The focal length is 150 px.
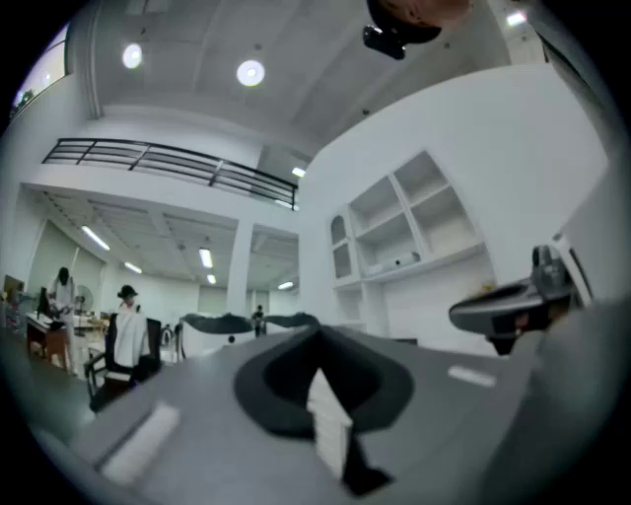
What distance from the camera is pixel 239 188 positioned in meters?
2.32

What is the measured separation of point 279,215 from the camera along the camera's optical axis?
2.38 meters

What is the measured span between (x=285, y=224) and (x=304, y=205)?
0.47 metres

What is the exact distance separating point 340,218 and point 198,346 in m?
1.38

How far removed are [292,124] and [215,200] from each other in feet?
12.61

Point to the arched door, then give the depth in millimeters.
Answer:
[340,248], 1188 millimeters

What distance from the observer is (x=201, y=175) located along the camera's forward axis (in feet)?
6.53

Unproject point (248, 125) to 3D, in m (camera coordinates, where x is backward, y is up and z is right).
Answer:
(-2.813, 3.146, -1.680)

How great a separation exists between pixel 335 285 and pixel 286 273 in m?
4.17

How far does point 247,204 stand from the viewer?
2.10 metres

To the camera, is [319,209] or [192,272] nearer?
[319,209]

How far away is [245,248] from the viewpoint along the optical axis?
1.89 meters

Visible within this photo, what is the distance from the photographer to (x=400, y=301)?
36.44 inches

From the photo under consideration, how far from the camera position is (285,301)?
726.8 cm

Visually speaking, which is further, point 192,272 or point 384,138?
point 192,272

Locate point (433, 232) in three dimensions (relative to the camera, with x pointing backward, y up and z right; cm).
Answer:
(-81.9, 13.4, 75.7)

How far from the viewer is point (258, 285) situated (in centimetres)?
634.6

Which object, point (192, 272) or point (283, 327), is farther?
point (192, 272)
